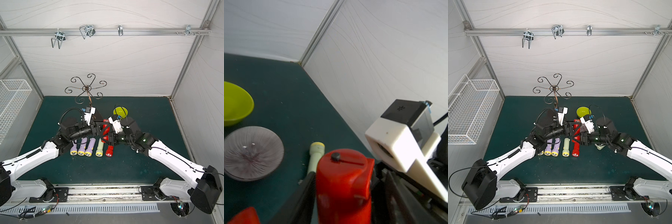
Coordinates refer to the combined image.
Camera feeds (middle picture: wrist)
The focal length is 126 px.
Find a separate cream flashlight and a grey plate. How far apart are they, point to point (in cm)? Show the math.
Separate cream flashlight: pixel (316, 155), depth ≈ 38.9 cm
Grey plate: pixel (251, 152), depth ≈ 29.3 cm
Gap in the image plane ≈ 13.2 cm
Depth gap = 38.9 - 29.3 = 9.6 cm
Total distance = √(gap in the image plane² + depth gap²) = √(13.2² + 9.6²) = 16.3 cm
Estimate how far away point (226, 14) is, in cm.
37.6
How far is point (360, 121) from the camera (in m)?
0.727
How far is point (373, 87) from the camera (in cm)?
66.3
